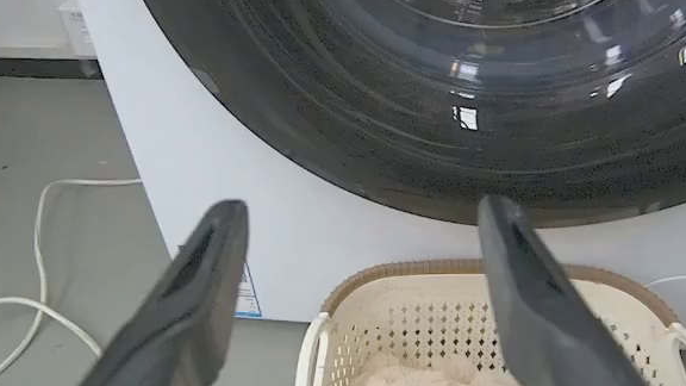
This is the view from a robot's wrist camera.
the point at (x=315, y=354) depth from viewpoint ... 0.488 m
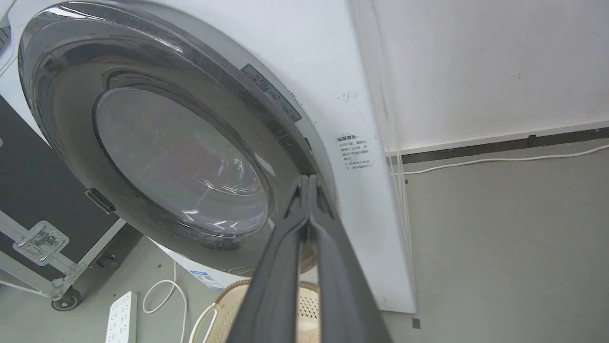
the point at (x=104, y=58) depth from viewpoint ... 0.219 m
